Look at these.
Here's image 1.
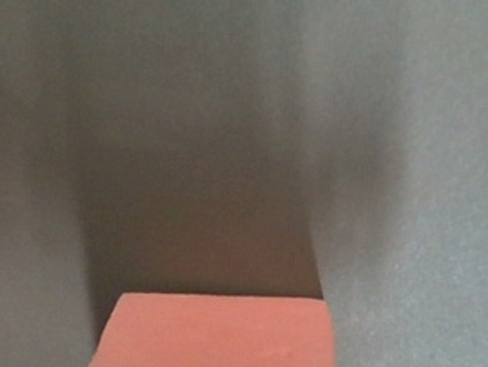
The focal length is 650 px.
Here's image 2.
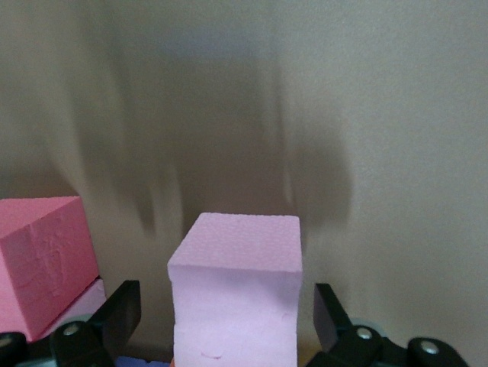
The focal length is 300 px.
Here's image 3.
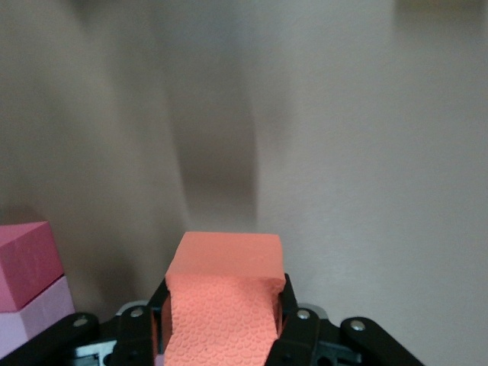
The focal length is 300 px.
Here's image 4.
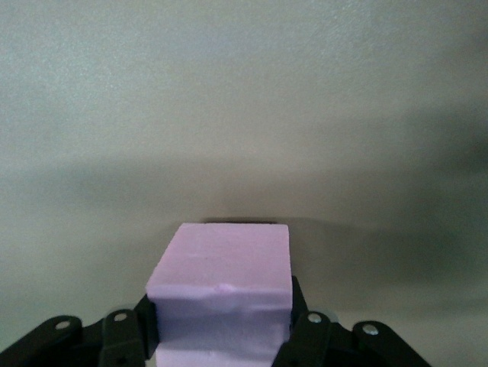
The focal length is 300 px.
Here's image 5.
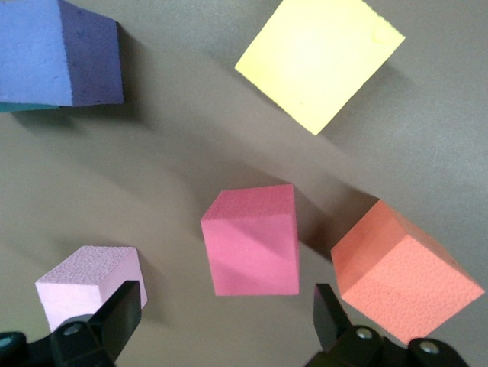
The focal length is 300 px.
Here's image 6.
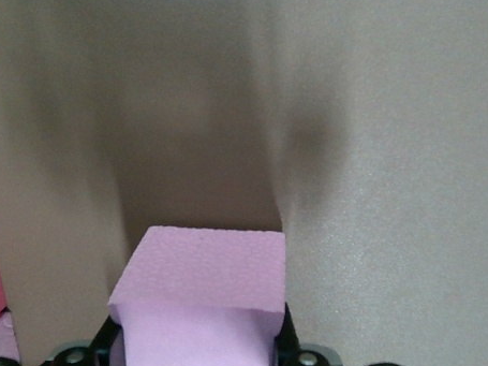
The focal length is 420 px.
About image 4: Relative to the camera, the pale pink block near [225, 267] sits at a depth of 5.1 inches.
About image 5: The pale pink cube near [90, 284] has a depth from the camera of 9.2 inches.
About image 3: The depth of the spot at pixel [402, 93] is 9.2 inches.
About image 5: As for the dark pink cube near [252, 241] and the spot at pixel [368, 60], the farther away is the dark pink cube near [252, 241].
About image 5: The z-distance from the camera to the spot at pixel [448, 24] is 7.3 inches.
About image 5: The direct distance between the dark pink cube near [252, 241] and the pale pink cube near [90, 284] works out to 5.5 inches.
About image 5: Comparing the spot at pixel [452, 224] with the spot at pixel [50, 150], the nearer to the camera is the spot at pixel [452, 224].
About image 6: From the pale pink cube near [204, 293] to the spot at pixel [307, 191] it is 2.7 inches.
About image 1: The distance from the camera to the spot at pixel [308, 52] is 6.9 inches.
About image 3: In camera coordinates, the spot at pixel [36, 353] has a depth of 3.6 inches.
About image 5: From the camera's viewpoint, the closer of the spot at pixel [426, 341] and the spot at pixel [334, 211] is the spot at pixel [426, 341].
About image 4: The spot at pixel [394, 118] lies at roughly 6.4 inches from the camera.
